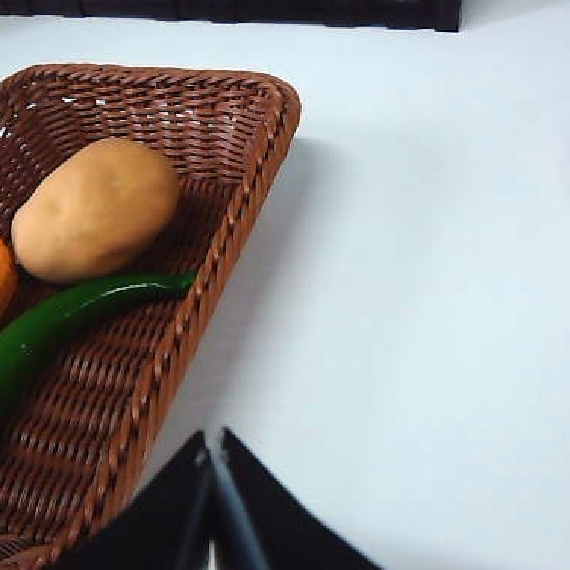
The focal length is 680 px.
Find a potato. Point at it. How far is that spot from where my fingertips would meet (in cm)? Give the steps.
Where the fingertips would meet: pixel (219, 480), depth ≈ 12.3 cm
Potato: pixel (97, 206), depth ≈ 32.6 cm
Ahead = object depth − fingertip depth = 32.6 − 12.3 = 20.3 cm
Right of the fingertips ≈ -5.6 cm
Down from the fingertips ≈ -8.2 cm
Distance = √(ahead² + right² + down²) = √(20.3² + (-5.6)² + (-8.2)²) = 22.6 cm
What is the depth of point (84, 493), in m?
0.297
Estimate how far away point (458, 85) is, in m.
0.450
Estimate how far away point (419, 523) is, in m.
0.280
